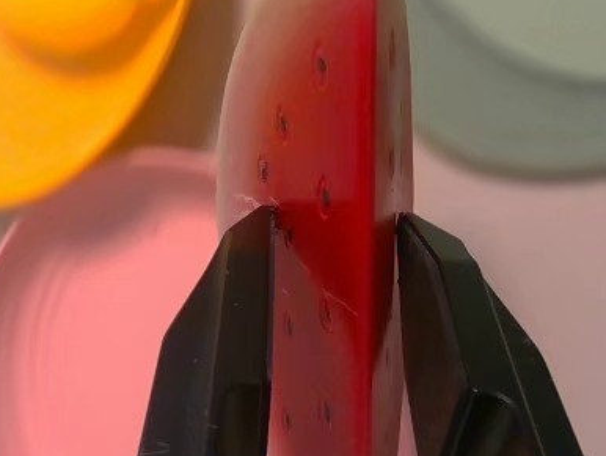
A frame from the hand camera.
Going straight from the red watermelon wedge @ (324, 213) to point (51, 169) covers 0.164 metres.
From the camera's viewpoint, the farther of the red watermelon wedge @ (324, 213) and point (487, 321) is the red watermelon wedge @ (324, 213).
Of point (80, 428) and point (377, 291), the camera is closer to point (377, 291).
Along the camera's viewing axis, point (262, 257) is 0.106 metres out.
The camera sees point (51, 169) at a depth of 0.241 metres.
The distance between the lens and point (390, 5) is 0.107 metres.
